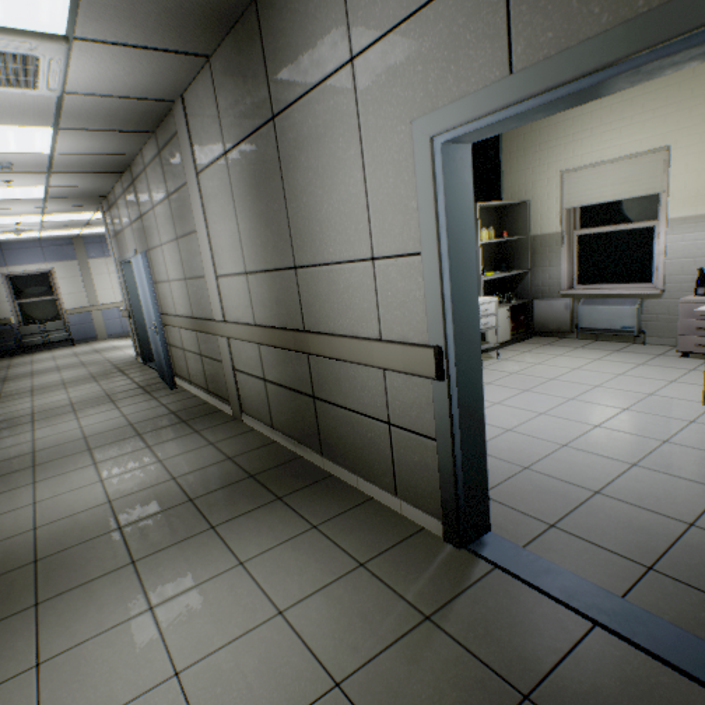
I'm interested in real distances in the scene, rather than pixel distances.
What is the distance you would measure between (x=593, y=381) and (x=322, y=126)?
3950mm

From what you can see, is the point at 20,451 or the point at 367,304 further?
the point at 20,451

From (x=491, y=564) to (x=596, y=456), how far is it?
149 cm

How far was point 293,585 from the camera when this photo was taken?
2.31 m

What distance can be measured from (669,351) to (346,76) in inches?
211

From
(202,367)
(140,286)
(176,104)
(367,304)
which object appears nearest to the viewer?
(367,304)

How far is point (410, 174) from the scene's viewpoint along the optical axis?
7.22ft

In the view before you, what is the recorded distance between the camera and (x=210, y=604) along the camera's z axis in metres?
2.23

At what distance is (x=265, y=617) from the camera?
2.11 meters

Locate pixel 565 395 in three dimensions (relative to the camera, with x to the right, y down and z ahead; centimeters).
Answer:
(218, 45, 460)

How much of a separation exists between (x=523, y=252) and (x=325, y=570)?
20.1 ft

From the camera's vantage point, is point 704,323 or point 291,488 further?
point 704,323

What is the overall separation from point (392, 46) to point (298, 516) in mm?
2695

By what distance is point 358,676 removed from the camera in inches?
69.0

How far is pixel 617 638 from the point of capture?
1.80 m

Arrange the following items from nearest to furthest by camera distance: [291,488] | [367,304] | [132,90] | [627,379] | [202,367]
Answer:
[367,304] < [291,488] < [132,90] < [627,379] < [202,367]

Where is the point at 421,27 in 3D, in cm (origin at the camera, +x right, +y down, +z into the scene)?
(29, -138, 197)

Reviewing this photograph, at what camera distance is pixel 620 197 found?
6.01 m

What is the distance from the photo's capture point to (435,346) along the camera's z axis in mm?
2234

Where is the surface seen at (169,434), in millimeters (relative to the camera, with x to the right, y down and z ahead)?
(-2006, 909, 4844)

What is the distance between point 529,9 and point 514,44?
102mm

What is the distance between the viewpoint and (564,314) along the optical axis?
6.90 m

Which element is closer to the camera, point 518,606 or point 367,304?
point 518,606
